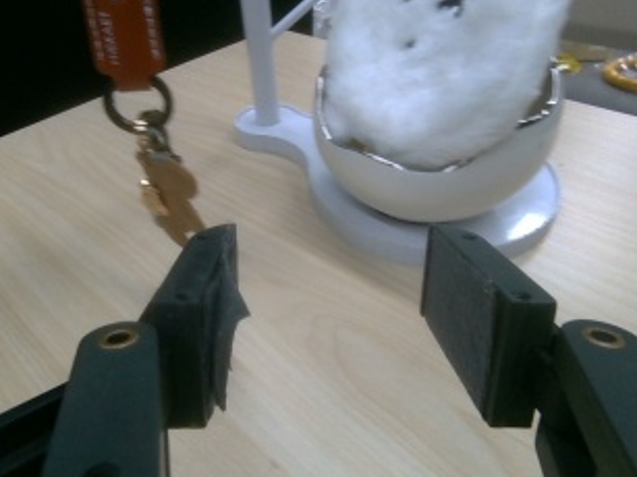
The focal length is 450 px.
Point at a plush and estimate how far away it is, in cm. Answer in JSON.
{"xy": [440, 44], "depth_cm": 21.4}
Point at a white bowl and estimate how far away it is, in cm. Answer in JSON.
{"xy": [451, 193], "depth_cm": 22.4}
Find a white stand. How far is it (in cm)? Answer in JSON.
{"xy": [277, 129], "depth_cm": 37.2}
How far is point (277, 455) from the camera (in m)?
0.190
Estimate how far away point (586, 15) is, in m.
1.334
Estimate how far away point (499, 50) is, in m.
0.186
